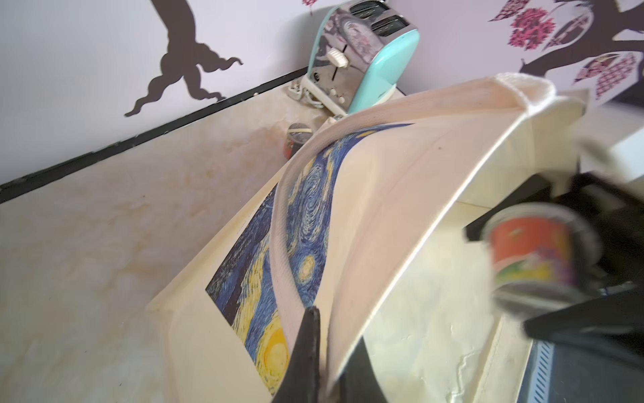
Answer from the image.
How far back is the spot at (x=381, y=86) relative to the spot at (x=165, y=58), as seen by the camera (m)? A rough figure will do. -> 0.18 m.
Give the depth of the spot at (x=421, y=98) relative to the camera. (Unit: m) A rough figure will do. -> 0.13 m.
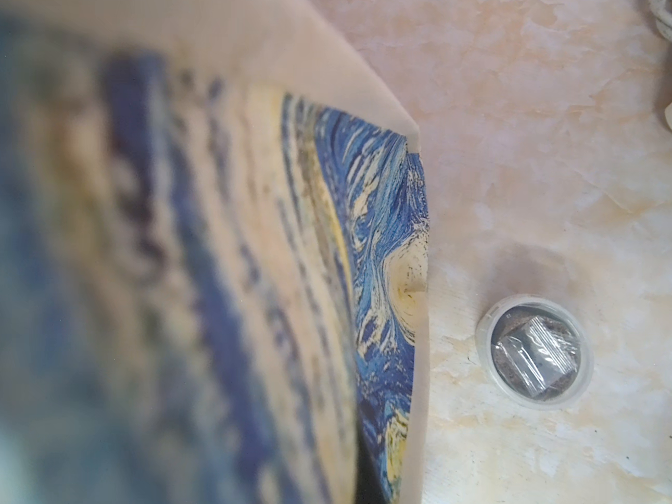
How far back is the spot at (x=550, y=495) relative to the jar at pixel (x=536, y=358), as seen by the camera (m)? A rough figure will do. -> 0.04 m.
Give the depth of the spot at (x=611, y=72) relative to the camera. (Unit: m) A rough figure will do. -> 0.32 m.
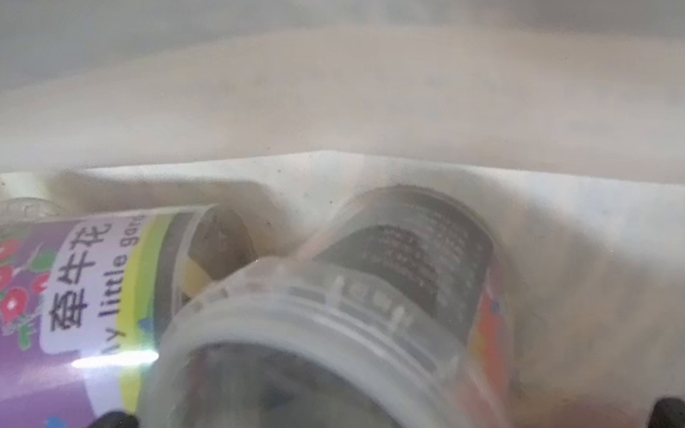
Give the depth of the purple-labelled jar at pixel (x=1, y=335) relative to the camera. (Unit: m) A rough figure will do. -> 0.15 m.
